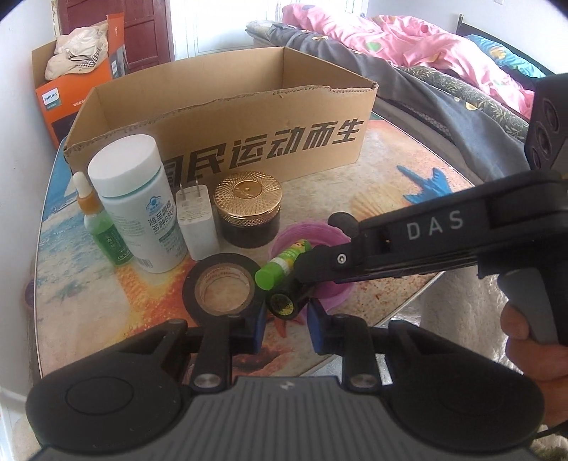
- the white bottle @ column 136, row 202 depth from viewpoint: 15.2 cm.
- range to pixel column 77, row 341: 16.5 cm.
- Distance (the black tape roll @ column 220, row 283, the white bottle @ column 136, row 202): 8.9 cm.
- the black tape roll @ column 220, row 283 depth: 20.1 cm.
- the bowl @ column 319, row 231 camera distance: 22.3 cm.
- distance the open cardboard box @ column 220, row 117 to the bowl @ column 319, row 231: 12.7 cm.
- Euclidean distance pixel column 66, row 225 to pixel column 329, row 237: 30.8 cm.
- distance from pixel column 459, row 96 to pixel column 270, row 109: 45.8 cm.
